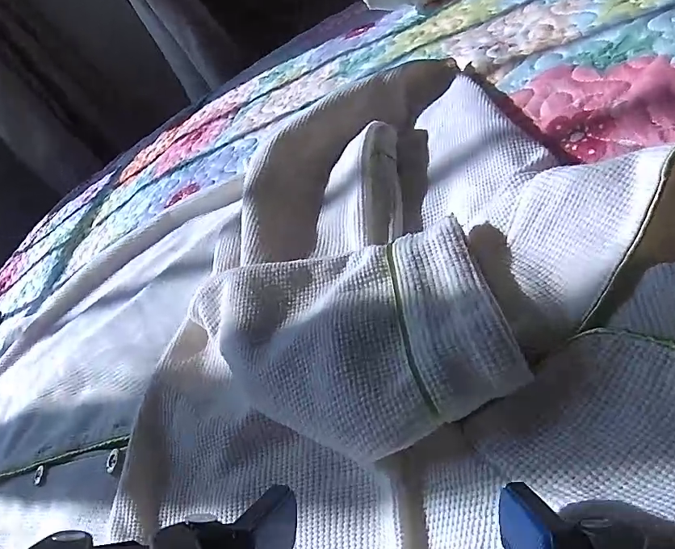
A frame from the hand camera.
- what depth is the spot at 40,379 at
- about 47.7 cm
- In the actual world, the spot at 488,224 is how far from the spot at 194,399?
- about 17.5 cm
- Which one is deeper in the image, the spot at 488,224 or the spot at 333,127?
- the spot at 333,127
- Which one is more distant from the lens: the spot at 554,273 or the spot at 45,136?
- the spot at 45,136
- Which is more close to camera, the spot at 194,399 or the spot at 658,186?
- the spot at 658,186
